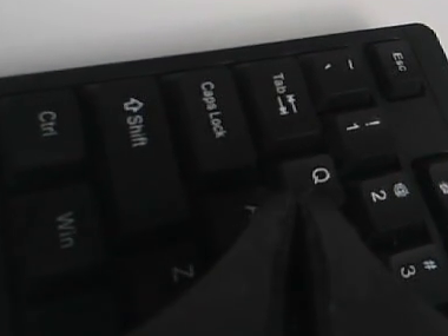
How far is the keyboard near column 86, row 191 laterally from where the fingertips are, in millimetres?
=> 45 millimetres left.
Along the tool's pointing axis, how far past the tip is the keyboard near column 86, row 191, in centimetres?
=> 1.1 centimetres.
